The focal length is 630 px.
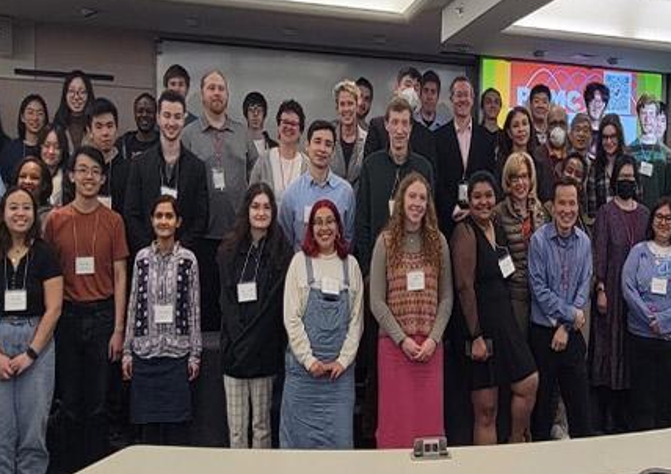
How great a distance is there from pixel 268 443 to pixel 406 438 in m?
0.76

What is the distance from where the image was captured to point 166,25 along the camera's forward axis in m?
6.85

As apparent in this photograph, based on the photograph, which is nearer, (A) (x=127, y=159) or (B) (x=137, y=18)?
(A) (x=127, y=159)

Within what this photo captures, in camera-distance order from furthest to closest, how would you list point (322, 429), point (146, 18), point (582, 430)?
1. point (146, 18)
2. point (582, 430)
3. point (322, 429)

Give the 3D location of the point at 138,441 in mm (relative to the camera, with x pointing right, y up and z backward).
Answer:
(-1223, -1276, -3848)

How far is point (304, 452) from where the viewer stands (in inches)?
96.9

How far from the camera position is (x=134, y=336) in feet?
11.2

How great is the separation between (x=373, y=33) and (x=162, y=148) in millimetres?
3622

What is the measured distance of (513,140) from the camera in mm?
4556

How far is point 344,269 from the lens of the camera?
327 centimetres

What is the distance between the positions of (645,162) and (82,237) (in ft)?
14.3

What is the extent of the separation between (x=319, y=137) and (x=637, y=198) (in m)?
2.50

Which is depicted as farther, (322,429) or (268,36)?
(268,36)

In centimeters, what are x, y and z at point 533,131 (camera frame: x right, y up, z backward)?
(146, 77, -473)

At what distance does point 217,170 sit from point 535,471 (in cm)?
296

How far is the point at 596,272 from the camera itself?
4325 millimetres

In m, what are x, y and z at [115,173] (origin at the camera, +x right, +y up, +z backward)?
(-1.52, 0.43, -4.41)

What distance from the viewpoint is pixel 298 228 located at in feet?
12.2

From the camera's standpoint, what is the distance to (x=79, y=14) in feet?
21.4

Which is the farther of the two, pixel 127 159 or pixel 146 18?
pixel 146 18

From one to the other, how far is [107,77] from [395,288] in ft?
16.8

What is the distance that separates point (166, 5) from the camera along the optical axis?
6.07m

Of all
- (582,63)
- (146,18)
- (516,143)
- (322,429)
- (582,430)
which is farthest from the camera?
(582,63)
